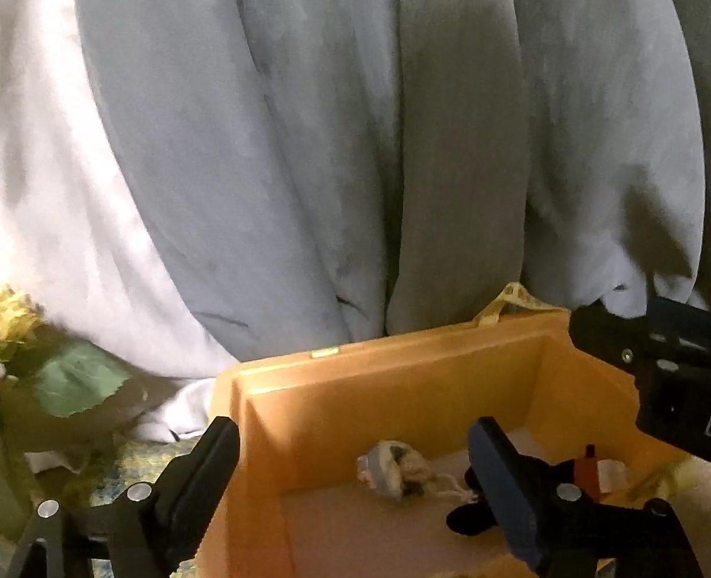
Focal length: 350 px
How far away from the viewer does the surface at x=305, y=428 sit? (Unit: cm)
24.9 centimetres
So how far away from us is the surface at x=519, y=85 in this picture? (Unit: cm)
20.9 centimetres
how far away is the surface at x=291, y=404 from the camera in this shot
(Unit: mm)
239 millimetres
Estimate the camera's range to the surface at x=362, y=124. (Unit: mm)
231 millimetres
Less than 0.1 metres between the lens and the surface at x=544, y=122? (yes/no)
No
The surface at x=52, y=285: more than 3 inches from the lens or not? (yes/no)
Yes
